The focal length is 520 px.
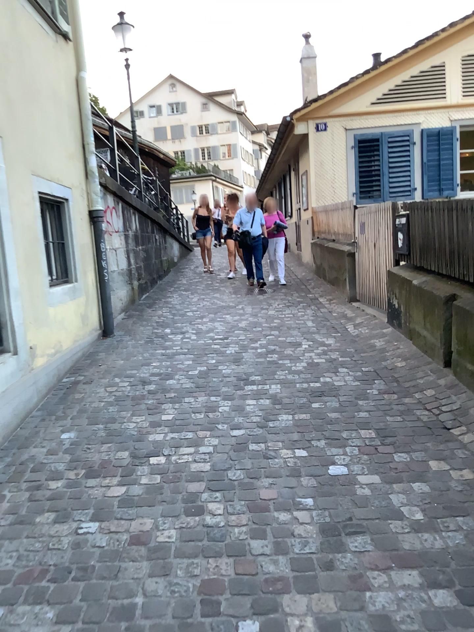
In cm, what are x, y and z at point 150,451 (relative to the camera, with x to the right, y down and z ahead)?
(-48, 80, 294)

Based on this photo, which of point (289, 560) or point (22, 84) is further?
point (22, 84)

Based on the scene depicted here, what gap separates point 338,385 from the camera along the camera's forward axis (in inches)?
155

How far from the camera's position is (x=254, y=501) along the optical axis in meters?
2.40

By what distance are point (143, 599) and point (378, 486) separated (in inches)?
48.0

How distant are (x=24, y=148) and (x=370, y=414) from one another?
9.98 feet

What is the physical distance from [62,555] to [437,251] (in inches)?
139

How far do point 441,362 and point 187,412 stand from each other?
2026mm

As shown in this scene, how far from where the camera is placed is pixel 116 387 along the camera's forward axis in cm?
404

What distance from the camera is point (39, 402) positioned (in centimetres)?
380

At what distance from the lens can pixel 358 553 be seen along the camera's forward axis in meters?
2.03

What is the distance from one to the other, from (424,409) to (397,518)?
126 centimetres

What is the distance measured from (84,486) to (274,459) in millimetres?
984

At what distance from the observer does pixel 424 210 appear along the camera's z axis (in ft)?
14.1

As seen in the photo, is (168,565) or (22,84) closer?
(168,565)

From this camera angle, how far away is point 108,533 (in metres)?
2.20

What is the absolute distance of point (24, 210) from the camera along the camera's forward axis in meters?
3.72

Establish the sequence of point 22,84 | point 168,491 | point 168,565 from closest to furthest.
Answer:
1. point 168,565
2. point 168,491
3. point 22,84

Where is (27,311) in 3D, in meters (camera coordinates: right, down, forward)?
(-1.46, 0.01, 3.66)

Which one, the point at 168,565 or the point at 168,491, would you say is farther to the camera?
the point at 168,491

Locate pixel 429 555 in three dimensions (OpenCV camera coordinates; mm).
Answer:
(741, 942, 2006)

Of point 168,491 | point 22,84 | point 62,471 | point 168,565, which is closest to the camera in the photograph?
point 168,565

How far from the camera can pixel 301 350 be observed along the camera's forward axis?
4883 mm
